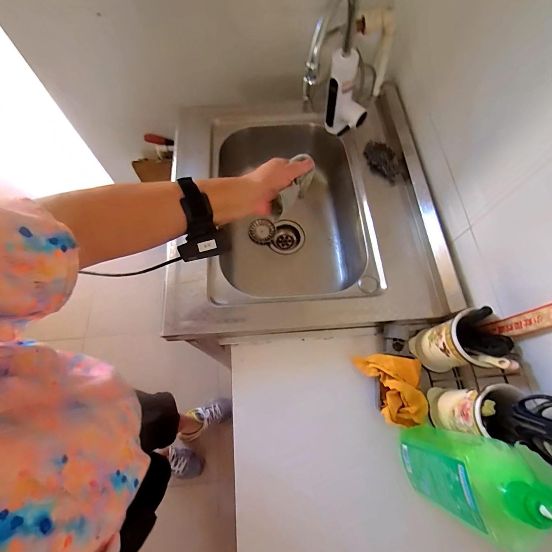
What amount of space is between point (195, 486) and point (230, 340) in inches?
33.01

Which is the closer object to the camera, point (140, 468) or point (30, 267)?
point (30, 267)

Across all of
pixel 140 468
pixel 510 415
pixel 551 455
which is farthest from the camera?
pixel 510 415

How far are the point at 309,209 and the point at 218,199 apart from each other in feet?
1.45

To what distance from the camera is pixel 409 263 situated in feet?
2.07

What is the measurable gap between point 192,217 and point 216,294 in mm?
204

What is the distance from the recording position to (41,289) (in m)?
0.26

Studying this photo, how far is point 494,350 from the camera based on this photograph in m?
0.42

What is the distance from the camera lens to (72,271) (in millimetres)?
282

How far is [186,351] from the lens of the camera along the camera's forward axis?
3.822 feet

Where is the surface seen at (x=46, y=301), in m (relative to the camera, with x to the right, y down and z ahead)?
(-0.215, 0.024, 0.274)

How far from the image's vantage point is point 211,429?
3.737ft

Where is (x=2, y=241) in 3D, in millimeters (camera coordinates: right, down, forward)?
(-207, -27, 222)

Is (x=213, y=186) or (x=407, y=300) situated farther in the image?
(x=407, y=300)

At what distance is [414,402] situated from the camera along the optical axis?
1.670 ft

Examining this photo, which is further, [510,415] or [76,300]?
[76,300]

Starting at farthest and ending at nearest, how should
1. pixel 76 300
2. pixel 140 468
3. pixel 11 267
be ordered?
1. pixel 76 300
2. pixel 140 468
3. pixel 11 267

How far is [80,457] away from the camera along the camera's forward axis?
0.25m

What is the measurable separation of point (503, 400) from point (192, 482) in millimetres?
1085

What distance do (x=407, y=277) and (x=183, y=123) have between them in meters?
0.62

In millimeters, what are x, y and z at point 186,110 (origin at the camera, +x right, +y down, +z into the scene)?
(-218, -402, 719)

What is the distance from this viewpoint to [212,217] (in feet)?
1.32

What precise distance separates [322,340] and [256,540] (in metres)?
0.67
